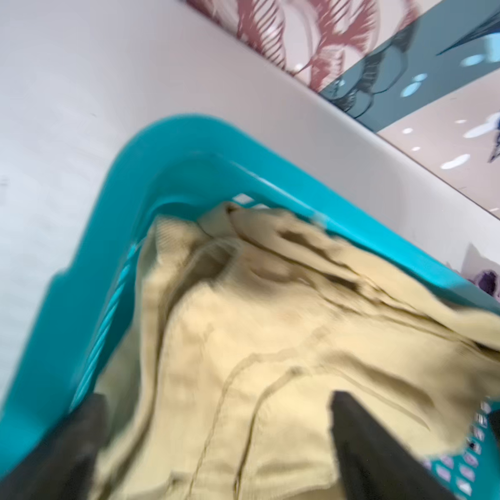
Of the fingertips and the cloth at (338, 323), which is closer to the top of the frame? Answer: The cloth at (338, 323) is closer to the top edge than the fingertips.
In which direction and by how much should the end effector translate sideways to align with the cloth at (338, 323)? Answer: Just about 0.066 m to the right.
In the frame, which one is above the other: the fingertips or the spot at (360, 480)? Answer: In the frame, the fingertips are above the spot at (360, 480).
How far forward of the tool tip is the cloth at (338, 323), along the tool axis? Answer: The cloth at (338, 323): 0.058 m.
